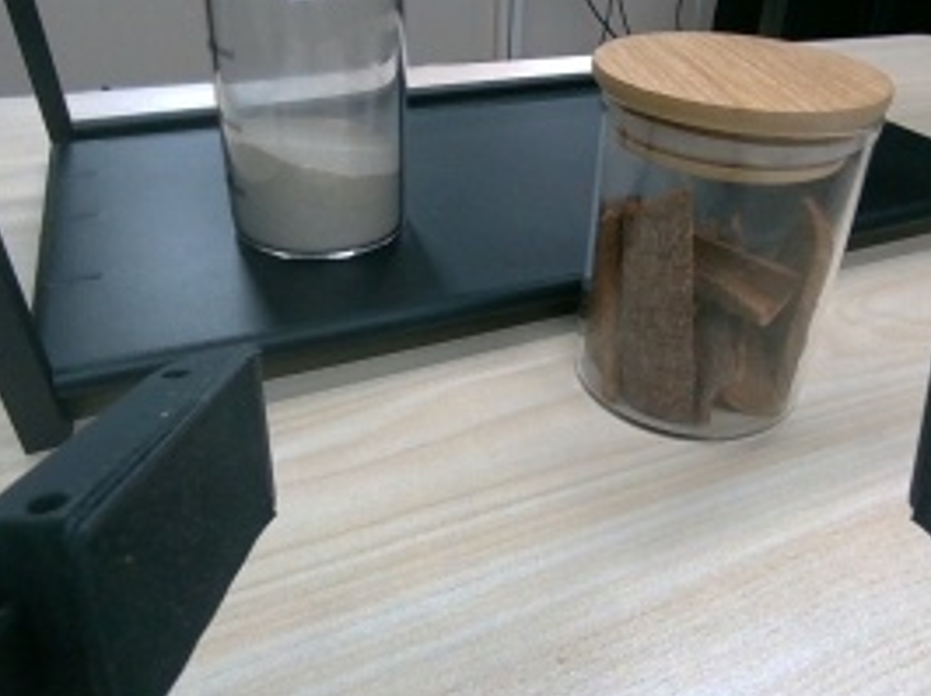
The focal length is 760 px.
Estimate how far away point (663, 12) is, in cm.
180.9
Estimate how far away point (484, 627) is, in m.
0.149
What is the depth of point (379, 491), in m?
0.177
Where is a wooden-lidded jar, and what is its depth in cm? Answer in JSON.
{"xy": [740, 113], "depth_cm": 14.9}
